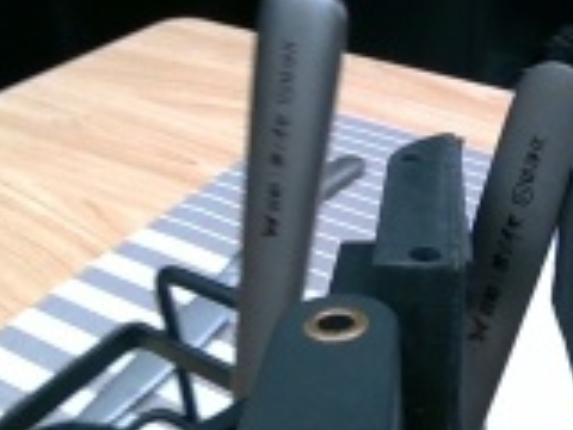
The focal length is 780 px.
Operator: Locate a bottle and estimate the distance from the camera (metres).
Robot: I can't tell, because I don't see any bottle.
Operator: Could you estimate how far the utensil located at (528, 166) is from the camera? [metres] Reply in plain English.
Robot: About 0.090 meters from the camera.
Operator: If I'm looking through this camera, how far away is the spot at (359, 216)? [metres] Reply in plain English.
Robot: It's 0.408 meters away.
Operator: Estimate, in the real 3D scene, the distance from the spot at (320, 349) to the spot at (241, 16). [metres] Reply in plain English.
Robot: roughly 1.587 meters
